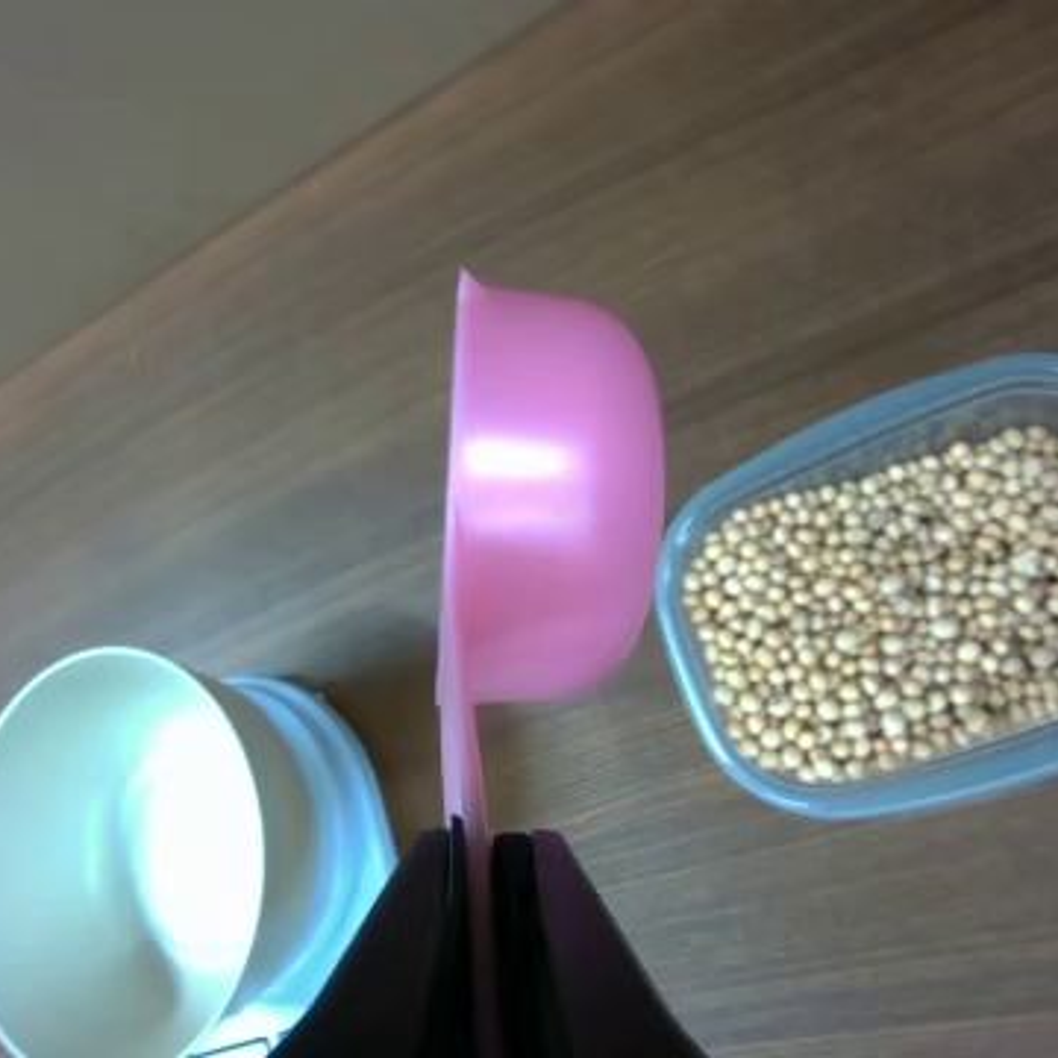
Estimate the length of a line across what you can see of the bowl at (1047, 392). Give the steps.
True span ≈ 12.4 cm
Edges: (875, 397), (1029, 782)
Apparent span = √((1029 − 875)² + (782 − 397)²) = 415 px
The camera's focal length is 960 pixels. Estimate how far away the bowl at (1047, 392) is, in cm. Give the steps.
Distance from the camera = focal length × true span / apparent span = 960 × 12.4 / 415 = 28.7 cm
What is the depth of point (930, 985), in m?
0.329
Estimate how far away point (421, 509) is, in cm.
46.1
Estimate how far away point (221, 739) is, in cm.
43.6
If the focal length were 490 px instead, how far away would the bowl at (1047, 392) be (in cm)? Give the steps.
Distance from the camera = focal length × true span / apparent span = 490 × 12.4 / 415 = 14.6 cm
